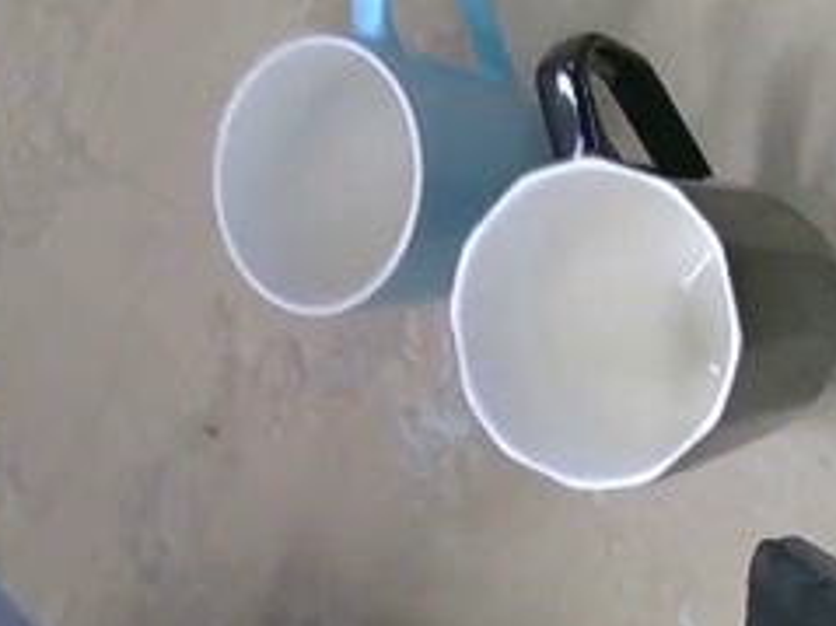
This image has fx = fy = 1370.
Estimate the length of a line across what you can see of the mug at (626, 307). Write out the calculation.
True span ≈ 8.9 cm
Opposite edges: (511, 192), (753, 435)
Span in pixels = sqrt((753 - 511)^2 + (435 - 192)^2) = 343 px
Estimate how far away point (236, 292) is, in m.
0.574
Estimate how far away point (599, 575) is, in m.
0.479
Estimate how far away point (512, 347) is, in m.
0.370
